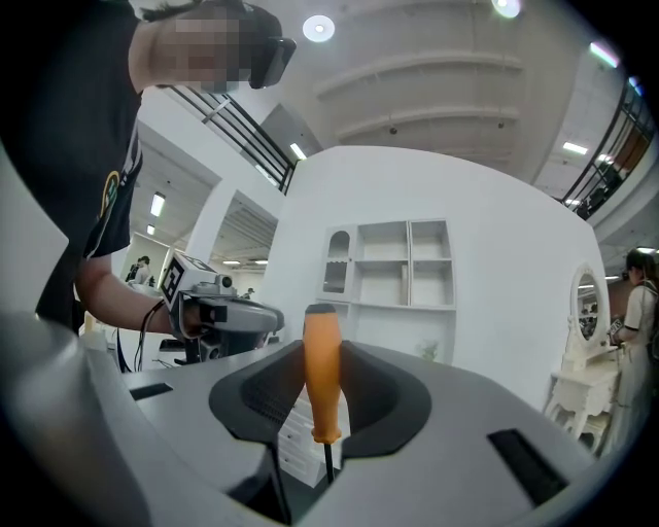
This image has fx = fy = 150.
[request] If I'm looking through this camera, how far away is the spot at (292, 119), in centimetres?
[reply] 358.2 cm.
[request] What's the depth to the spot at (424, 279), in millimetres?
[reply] 1194 mm.
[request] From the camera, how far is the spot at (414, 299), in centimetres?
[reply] 118.5 cm.
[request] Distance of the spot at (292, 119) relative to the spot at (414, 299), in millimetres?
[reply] 5429 mm.
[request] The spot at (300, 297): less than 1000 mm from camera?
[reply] No.
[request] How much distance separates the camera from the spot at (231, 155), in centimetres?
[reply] 153.5 cm.
